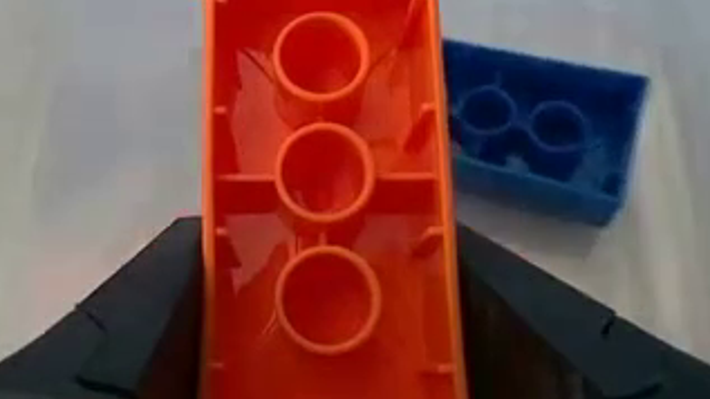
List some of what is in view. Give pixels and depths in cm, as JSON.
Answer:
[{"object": "flat blue two-stud brick", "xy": [538, 137], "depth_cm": 16.9}, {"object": "long orange studded plastic brick", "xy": [323, 182], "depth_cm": 9.6}]

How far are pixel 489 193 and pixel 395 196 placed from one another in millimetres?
98

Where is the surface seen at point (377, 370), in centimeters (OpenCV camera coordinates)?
(0.2, 2.0, 9.0)

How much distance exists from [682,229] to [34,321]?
0.172 metres

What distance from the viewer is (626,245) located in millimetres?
191

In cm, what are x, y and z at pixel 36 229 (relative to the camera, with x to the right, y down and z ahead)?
(-9.7, 1.0, 21.0)

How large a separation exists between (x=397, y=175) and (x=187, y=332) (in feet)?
0.102

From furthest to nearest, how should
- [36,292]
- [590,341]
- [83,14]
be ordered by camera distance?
[83,14], [36,292], [590,341]

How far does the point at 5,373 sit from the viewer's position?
61 mm

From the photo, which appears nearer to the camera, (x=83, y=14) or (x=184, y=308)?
(x=184, y=308)

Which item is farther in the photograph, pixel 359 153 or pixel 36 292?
pixel 36 292

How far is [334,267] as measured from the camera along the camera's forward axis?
0.291 feet

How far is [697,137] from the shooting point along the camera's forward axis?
0.198m

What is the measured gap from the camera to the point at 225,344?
8.8cm

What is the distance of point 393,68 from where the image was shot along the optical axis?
0.100m

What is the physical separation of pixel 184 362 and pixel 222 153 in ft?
0.088

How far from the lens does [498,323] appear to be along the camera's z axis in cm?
8.2

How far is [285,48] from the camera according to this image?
9.3 cm
